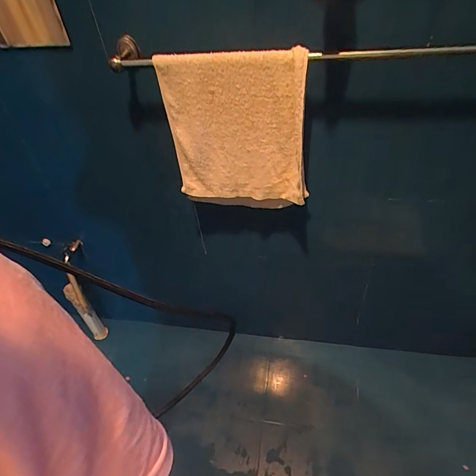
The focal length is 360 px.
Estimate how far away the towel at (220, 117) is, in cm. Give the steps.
Endpoints: (229, 51), (229, 204)
Actual size ≈ 33.7 cm
Size in the image = 204 - 51 = 153 px
Depth = focal length * actual size / size in the image = 360 * 33.7 / 153 = 79.3 cm
